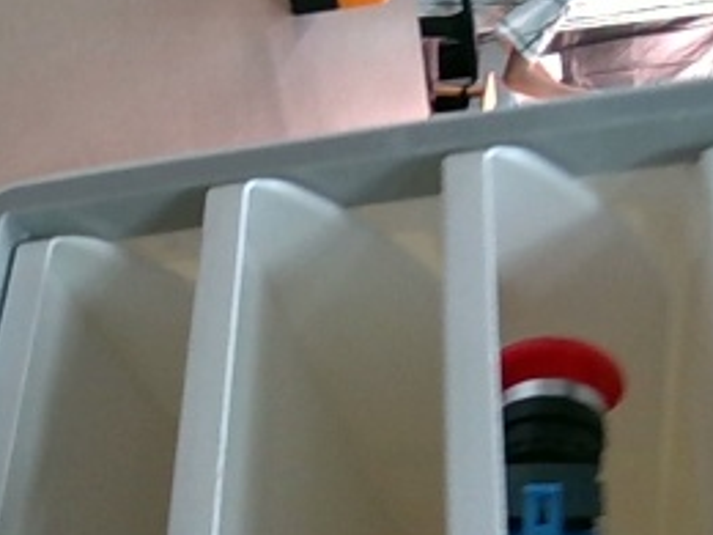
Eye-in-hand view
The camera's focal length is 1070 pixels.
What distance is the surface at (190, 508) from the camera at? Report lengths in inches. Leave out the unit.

9.8

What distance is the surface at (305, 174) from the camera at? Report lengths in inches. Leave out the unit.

12.0

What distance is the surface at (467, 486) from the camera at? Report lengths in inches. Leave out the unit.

9.2

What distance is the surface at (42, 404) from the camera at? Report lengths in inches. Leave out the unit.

11.8

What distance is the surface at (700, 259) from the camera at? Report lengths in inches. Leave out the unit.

11.6

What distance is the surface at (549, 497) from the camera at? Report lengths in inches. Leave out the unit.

9.9

